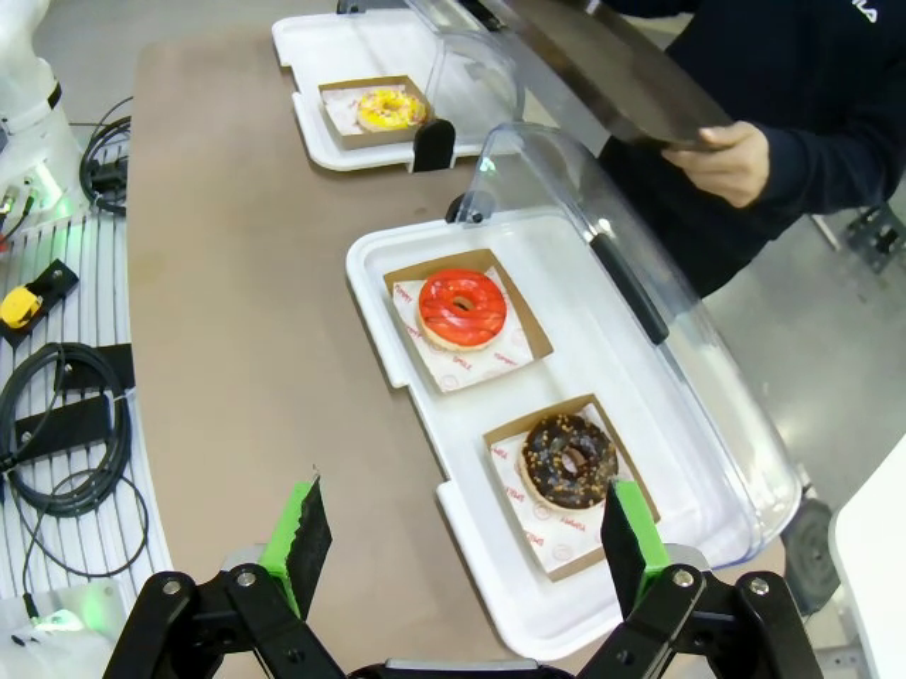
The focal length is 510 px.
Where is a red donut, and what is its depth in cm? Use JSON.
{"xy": [460, 303], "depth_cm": 50.9}
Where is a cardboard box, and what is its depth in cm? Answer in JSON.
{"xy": [363, 137], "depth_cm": 61.4}
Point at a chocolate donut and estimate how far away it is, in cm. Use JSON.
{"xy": [568, 460], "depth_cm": 45.0}
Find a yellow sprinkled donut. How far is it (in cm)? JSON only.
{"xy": [385, 109], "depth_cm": 64.9}
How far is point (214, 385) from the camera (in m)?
0.45
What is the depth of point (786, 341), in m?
1.91
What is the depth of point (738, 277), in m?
2.03
